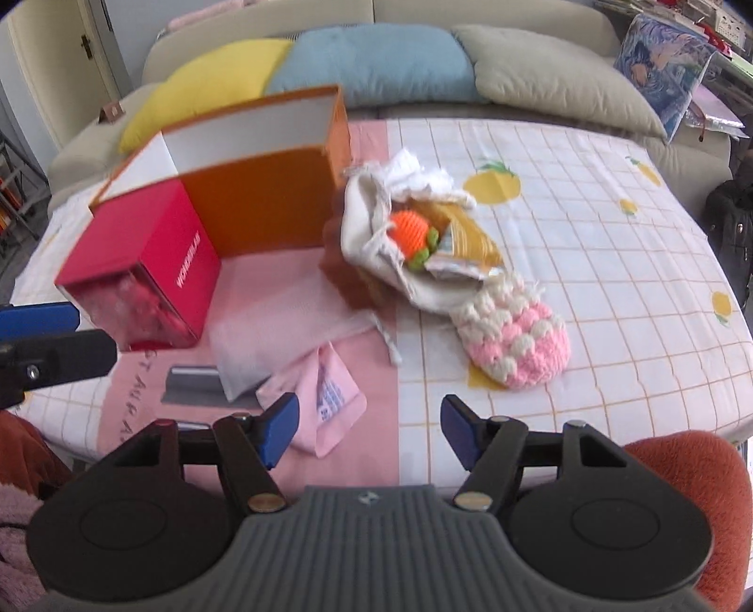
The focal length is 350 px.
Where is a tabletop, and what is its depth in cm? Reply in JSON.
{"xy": [588, 198], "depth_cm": 39.3}
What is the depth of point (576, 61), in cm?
50.9
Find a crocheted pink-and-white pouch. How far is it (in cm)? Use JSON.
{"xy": [516, 337], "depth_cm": 24.9}
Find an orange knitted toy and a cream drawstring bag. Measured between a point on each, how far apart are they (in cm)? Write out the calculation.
Orange knitted toy: at (411, 231), depth ~ 27.5 cm
Cream drawstring bag: at (377, 236), depth ~ 24.6 cm
Offset across the image ~ 3.0 cm
Depth offset = 27.5 - 24.6 = 2.9 cm
Distance = sqrt(offset across the image**2 + depth offset**2) = sqrt(3.0**2 + 2.9**2) = 4.2 cm
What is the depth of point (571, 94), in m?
0.490
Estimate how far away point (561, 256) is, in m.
0.336
